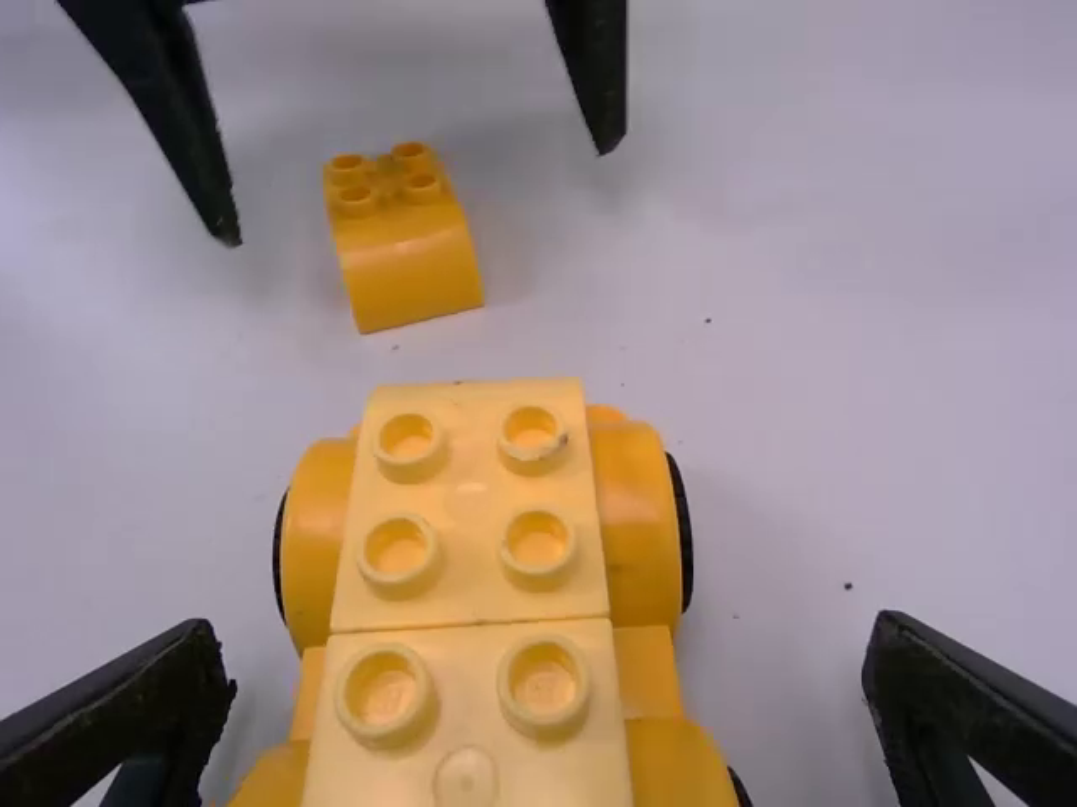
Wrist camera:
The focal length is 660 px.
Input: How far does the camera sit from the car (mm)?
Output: 82 millimetres or so.
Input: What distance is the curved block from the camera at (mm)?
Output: It's about 157 millimetres away.
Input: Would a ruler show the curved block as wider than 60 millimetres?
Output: no
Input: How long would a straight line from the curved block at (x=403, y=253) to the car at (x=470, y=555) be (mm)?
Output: Just about 97 millimetres.
